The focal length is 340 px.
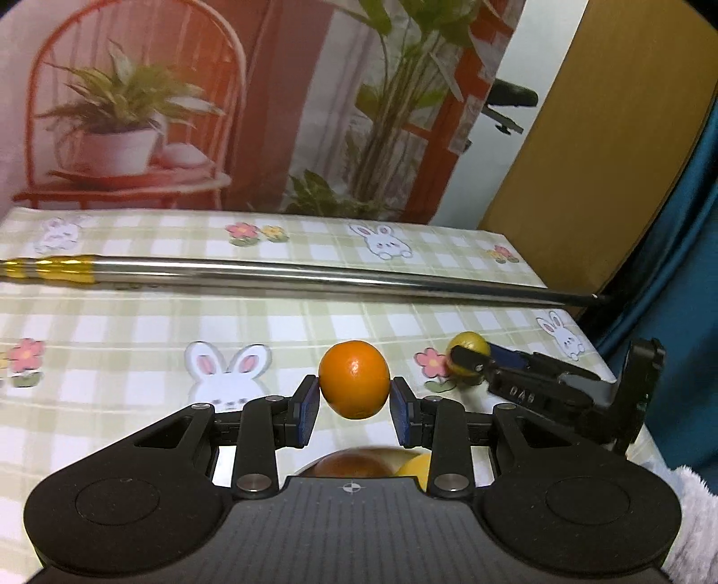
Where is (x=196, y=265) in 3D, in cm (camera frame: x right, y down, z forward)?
(-15.1, -3.7, 29.9)

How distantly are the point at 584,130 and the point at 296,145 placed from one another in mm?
545

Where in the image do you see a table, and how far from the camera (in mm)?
(135,315), 265 mm

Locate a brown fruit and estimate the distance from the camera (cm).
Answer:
(350, 463), 18.3 cm

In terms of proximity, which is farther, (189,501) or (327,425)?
(327,425)

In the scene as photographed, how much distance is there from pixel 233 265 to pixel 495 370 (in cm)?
25.8

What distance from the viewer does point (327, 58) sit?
45.2cm

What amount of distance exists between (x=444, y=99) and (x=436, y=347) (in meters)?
0.521

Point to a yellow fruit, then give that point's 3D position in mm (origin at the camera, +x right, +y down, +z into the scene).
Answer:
[415,467], at (41, 105, 193)

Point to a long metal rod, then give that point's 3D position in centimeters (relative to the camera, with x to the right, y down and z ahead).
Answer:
(314, 274), at (-3.8, -2.9, 34.2)

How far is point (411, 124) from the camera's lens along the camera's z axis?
598 mm

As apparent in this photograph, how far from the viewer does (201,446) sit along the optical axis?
0.245ft

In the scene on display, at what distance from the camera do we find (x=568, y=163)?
0.494 meters

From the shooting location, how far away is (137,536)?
0.037m

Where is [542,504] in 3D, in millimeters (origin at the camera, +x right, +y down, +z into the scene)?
(36, 38, 47)

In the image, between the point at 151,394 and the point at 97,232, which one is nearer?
the point at 151,394

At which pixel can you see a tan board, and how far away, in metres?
(606,157), 0.441 metres

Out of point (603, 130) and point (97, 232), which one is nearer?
point (97, 232)

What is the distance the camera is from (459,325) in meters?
0.391

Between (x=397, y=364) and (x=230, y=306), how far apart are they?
0.172 metres

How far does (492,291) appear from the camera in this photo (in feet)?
1.400

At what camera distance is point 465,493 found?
0.056m
